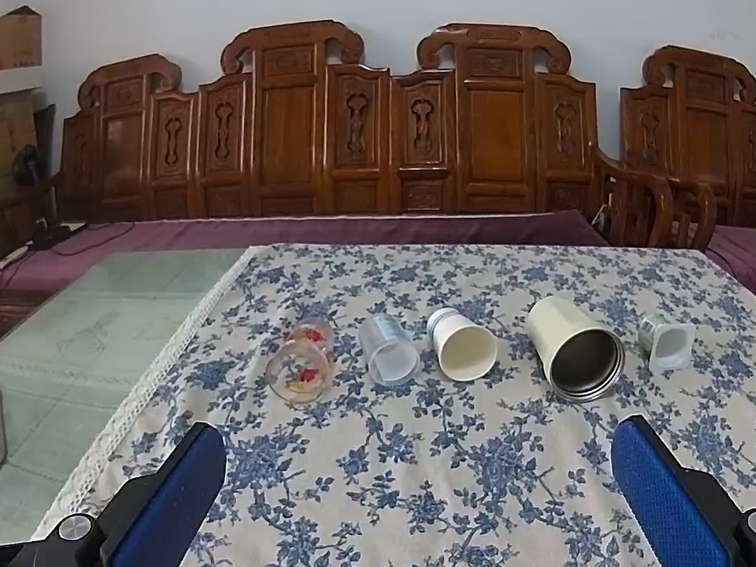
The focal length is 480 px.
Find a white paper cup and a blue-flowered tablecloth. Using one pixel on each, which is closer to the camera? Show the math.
White paper cup: at (462, 342), depth ~ 54.9 cm
Blue-flowered tablecloth: at (420, 509), depth ~ 38.4 cm
Comparison: 38.4 < 54.9
Closer: blue-flowered tablecloth
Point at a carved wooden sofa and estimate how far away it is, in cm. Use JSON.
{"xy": [420, 163], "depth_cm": 157.8}
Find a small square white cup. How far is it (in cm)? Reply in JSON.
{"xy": [667, 342], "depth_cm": 55.8}
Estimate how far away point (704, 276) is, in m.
0.842
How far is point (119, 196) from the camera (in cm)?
162.2
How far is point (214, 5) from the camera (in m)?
1.464
